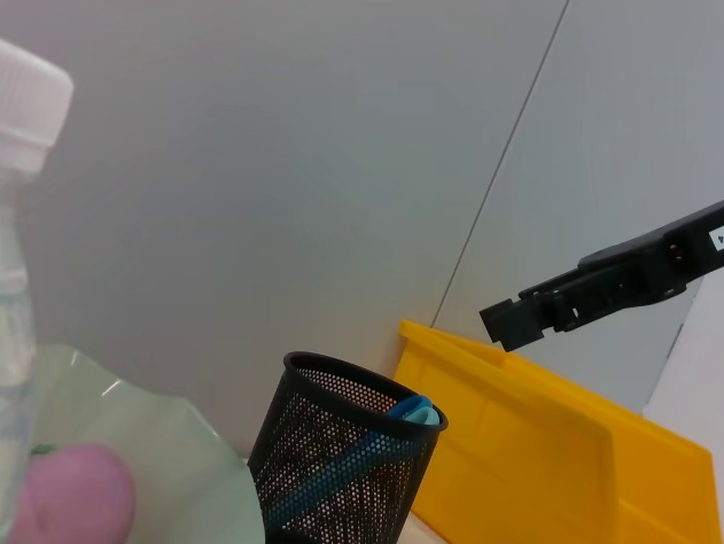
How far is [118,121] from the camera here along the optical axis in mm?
365

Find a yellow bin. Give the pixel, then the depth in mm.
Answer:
(545, 457), 418 mm

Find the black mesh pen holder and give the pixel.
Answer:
(340, 467)

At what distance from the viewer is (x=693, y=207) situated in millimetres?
741

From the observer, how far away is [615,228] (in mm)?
666

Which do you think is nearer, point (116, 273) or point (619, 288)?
point (619, 288)

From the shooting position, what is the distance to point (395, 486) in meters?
0.301

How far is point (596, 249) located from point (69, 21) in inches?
19.31

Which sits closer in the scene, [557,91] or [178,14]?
[178,14]

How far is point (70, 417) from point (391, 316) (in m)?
0.248

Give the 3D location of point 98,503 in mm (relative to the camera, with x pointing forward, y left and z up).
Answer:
(259, 97, -86)

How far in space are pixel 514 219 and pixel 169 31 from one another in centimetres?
31.7

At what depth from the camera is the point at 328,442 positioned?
11.57 inches

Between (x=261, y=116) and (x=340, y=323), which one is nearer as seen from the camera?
(x=261, y=116)

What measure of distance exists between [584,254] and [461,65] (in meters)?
0.243

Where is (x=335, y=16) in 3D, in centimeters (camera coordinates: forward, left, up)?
(42.1, 1.6, 15.3)

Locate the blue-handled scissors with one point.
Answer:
(406, 416)

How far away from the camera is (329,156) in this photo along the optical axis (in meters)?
0.448

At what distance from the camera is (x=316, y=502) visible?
297 millimetres

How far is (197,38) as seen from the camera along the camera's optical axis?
376mm
